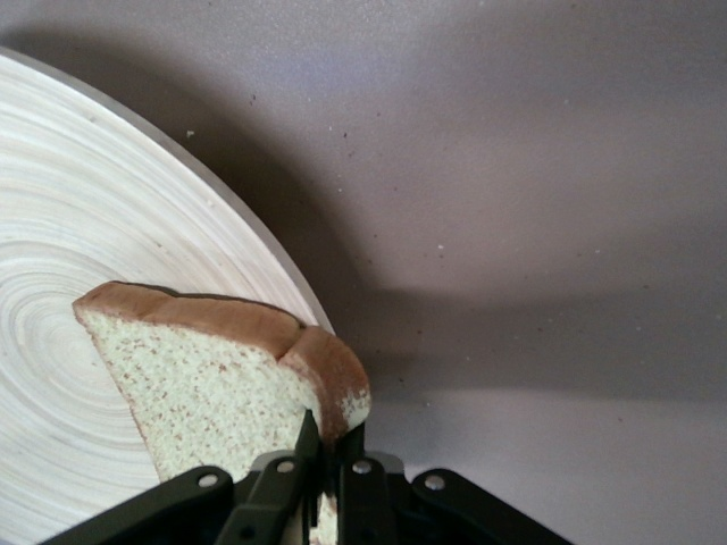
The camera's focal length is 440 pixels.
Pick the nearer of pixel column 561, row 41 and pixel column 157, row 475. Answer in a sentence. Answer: Pixel column 561, row 41 is in front.
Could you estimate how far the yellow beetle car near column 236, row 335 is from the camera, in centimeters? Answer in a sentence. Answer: The camera can't see the yellow beetle car from here.
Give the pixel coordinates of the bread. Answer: column 205, row 380
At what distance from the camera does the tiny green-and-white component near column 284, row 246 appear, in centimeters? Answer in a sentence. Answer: I can't see the tiny green-and-white component here.
